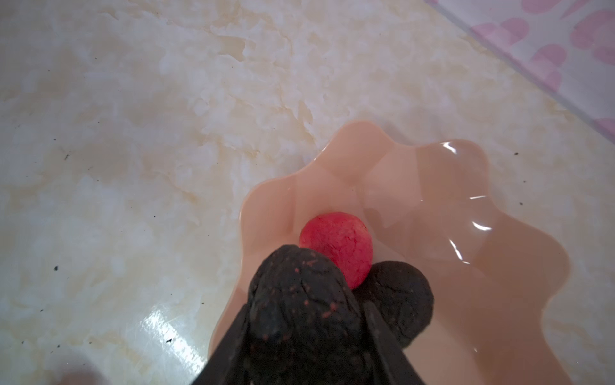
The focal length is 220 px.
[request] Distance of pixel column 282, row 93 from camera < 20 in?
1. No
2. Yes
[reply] 2
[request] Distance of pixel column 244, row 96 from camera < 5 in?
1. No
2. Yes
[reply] 1
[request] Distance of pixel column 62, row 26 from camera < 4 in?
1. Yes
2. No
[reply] 2
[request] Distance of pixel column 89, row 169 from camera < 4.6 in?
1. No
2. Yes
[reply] 1
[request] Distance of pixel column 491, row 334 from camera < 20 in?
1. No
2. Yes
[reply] 2
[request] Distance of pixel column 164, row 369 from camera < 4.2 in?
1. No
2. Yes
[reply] 1
